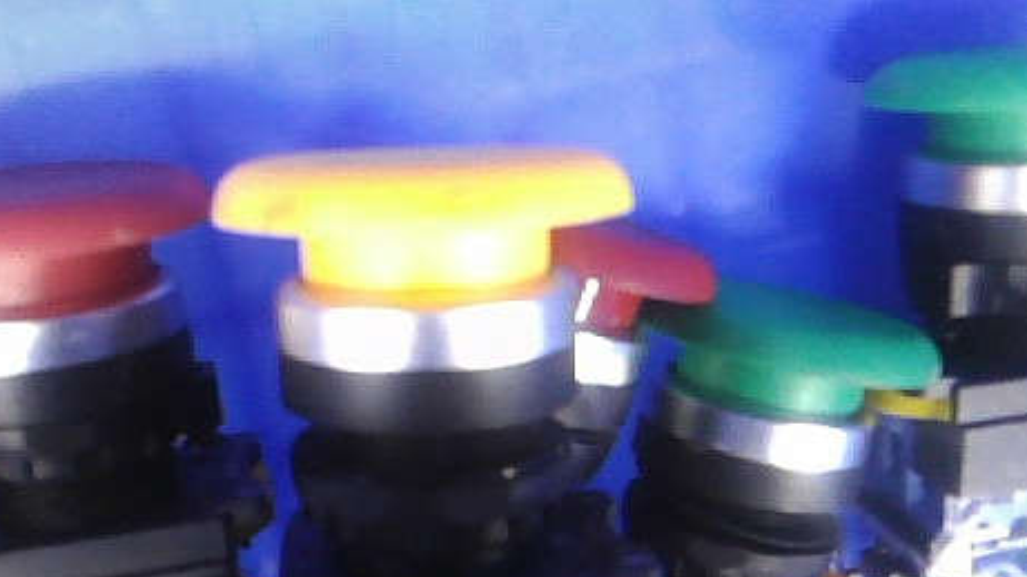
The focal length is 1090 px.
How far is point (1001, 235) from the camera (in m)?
0.14
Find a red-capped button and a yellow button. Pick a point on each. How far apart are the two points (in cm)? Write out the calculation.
Red-capped button: at (32, 239), depth ≈ 11.2 cm
Yellow button: at (404, 226), depth ≈ 10.1 cm
Gap in the image plane ≈ 3.8 cm
Depth gap = 11.2 - 10.1 = 1.1 cm
Distance = √(gap in the image plane² + depth gap²) = √(3.8² + 1.1²) = 4.0 cm
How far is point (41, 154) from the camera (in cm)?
14.1
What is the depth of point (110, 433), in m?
0.12
